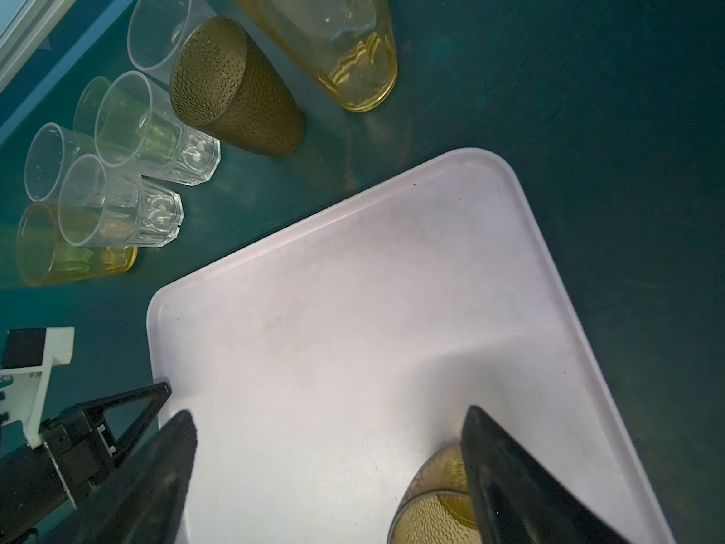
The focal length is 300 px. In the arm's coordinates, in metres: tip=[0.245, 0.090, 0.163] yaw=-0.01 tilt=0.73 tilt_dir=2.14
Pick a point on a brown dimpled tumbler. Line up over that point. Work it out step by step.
Brown dimpled tumbler: pixel (231, 99)
Spot straight below the gripper: (410, 357)
Offset right in the image ≈ -0.100 m
Offset up in the image ≈ 0.167 m
Image right, in the arm's axes = (cos(yaw), sin(yaw)) = (cos(-0.01), sin(-0.01)) = (1.000, -0.010)
Image up, in the arm's axes = (-sin(yaw), cos(yaw)) = (0.010, 1.000)
Move = offset right × image right + offset up × image up = -0.100 × (1.000, -0.010) + 0.167 × (0.010, 1.000) = (-0.098, 0.168) m
Target = tip + move = (0.245, 0.090) + (-0.098, 0.168) = (0.147, 0.258) m
Distance to move = √((-0.098)² + 0.168²) = 0.194 m
Lined up already (within 0.02 m)? 0.194 ≥ 0.02, so no
